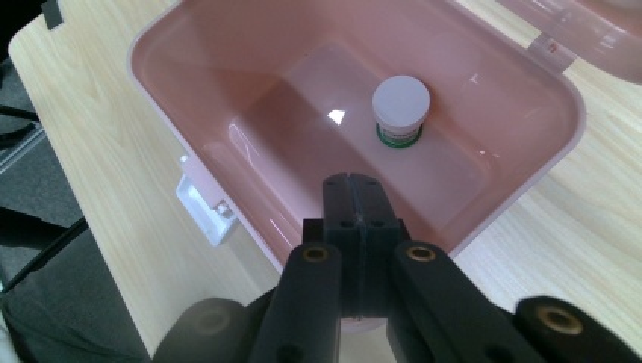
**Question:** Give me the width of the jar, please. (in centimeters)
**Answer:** 3.7

